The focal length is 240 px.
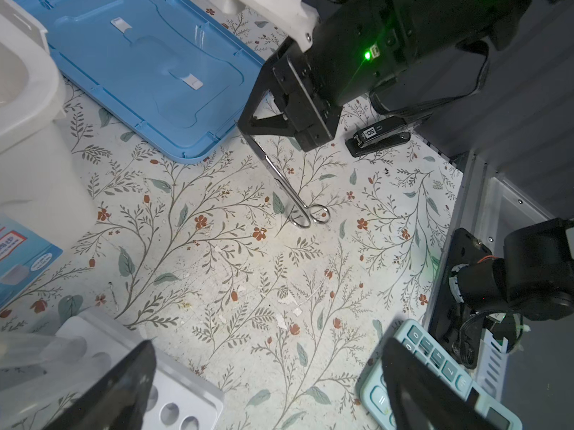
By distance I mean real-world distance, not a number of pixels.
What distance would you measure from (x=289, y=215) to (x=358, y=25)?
0.22 m

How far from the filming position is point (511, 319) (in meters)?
0.40

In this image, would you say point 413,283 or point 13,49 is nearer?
point 13,49

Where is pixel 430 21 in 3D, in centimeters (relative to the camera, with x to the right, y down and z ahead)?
(8.0, -10.2, 14.2)

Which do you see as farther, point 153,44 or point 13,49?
point 153,44

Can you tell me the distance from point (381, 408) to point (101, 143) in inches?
17.15

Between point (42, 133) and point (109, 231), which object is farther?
point (109, 231)

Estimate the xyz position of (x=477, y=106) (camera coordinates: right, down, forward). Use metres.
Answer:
(0.365, -0.196, 0.496)

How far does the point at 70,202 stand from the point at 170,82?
236 mm

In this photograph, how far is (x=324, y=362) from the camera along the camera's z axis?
0.28 meters

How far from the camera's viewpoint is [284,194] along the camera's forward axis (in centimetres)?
34.9

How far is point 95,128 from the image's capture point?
0.29 meters

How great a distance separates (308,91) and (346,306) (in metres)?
0.25

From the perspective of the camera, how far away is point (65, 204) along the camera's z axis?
0.595 ft

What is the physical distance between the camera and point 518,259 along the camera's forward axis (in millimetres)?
305

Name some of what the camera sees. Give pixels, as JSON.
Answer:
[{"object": "clear test tubes", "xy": [34, 348]}]

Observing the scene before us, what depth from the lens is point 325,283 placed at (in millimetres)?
320

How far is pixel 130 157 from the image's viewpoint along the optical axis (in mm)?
290
